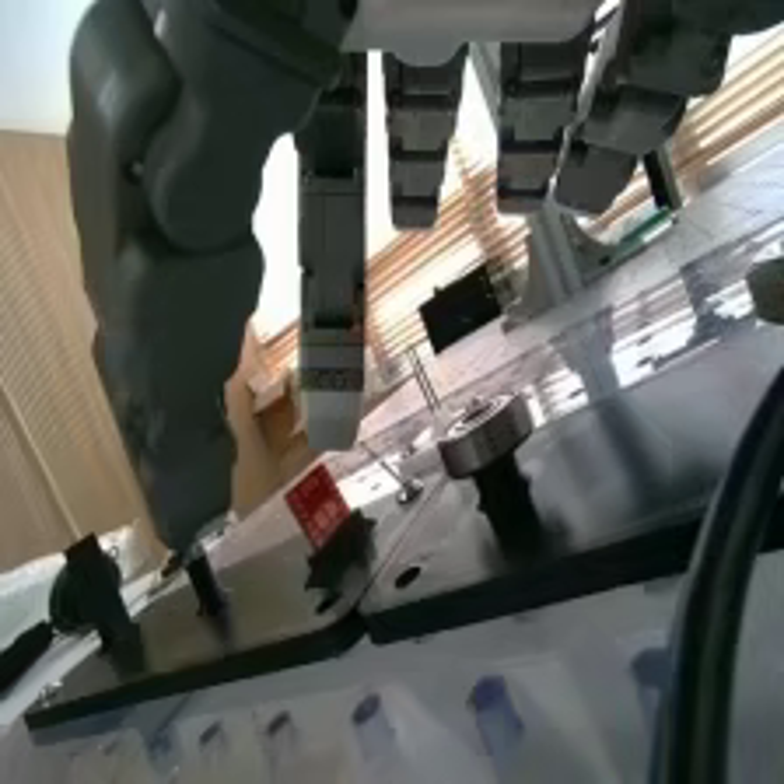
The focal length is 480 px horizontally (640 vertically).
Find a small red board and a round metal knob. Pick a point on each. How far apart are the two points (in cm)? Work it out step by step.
Small red board: pixel (320, 509), depth ≈ 15.3 cm
Round metal knob: pixel (488, 435), depth ≈ 11.2 cm
Gap across the image ≈ 5.0 cm
Depth gap = 15.3 - 11.2 = 4.1 cm
Straight-line distance = √(gap across the image² + depth gap²) = √(5.0² + 4.1²) = 6.5 cm
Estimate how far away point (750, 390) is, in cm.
9.5
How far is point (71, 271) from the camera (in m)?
2.655
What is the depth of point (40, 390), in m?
2.340
